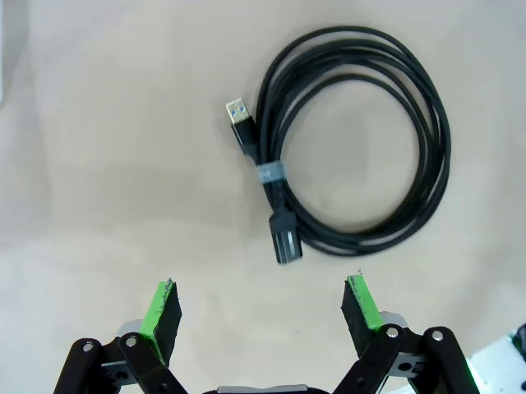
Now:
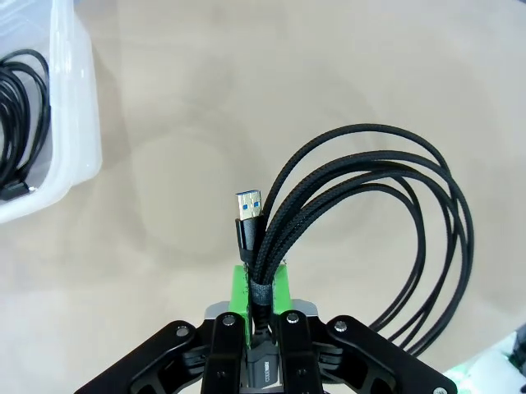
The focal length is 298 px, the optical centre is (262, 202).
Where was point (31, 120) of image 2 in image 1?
out of view
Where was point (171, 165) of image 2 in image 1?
[78, 88]
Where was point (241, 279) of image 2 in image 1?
moved
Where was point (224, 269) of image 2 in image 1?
[153, 234]
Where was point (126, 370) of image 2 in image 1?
on the gripper
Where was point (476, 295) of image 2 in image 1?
[500, 277]
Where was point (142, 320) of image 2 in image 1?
[64, 298]
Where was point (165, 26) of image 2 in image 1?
out of view
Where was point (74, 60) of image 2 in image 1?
out of view
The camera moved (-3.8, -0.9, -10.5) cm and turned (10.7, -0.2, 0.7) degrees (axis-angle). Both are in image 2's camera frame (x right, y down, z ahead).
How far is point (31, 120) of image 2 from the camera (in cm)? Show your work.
Same point in image 1: out of view, so can't triangulate
Estimated depth ≈ 25.2 cm
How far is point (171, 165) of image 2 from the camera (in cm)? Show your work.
Same point in image 1: (78, 88)
Lens distortion: too large to triangulate
Estimated depth ≈ 28.6 cm
